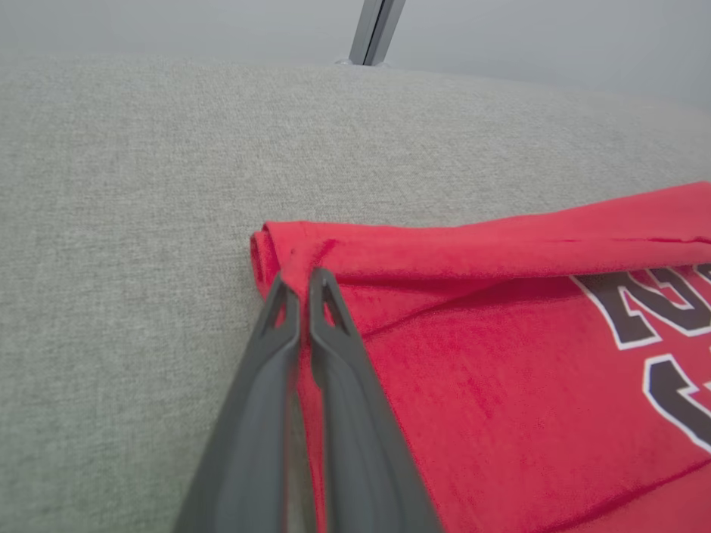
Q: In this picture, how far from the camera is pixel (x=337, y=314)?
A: Roughly 8.5 cm from the viewpoint.
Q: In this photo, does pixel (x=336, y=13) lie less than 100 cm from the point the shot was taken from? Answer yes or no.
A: Yes.
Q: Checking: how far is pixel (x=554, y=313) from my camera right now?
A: Somewhere near 16.8 cm.
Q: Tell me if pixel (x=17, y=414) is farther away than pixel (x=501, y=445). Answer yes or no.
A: No.
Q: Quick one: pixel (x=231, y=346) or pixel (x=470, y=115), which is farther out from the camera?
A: Pixel (x=470, y=115) is deeper.
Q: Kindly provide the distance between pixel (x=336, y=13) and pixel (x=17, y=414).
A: About 60.0 cm apart.
